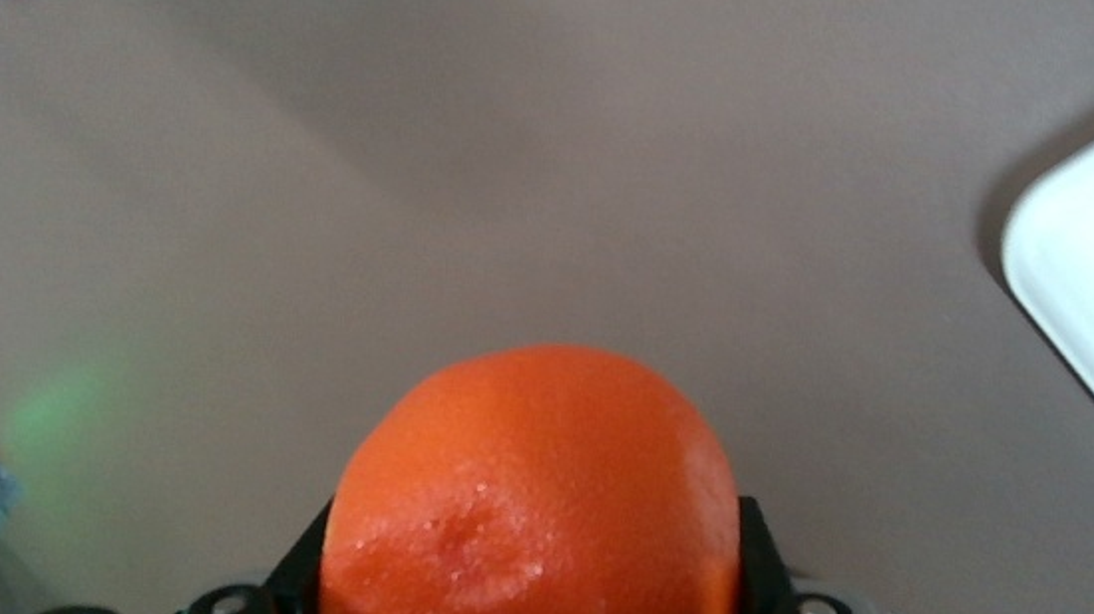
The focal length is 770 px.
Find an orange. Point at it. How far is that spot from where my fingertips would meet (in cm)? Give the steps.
Where the fingertips would meet: at (546, 552), depth ≈ 16.4 cm
Orange: at (530, 569), depth ≈ 11.3 cm
Ahead = object depth - fingertip depth = 11.3 - 16.4 = -5.1 cm
Right of the fingertips ≈ 0.1 cm
Down from the fingertips ≈ -1.7 cm
Straight-line distance = sqrt(ahead^2 + right^2 + down^2) = sqrt((-5.1)^2 + 0.1^2 + (-1.7)^2) = 5.4 cm
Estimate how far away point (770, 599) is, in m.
0.118
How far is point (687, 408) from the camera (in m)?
0.141
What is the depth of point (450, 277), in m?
0.340
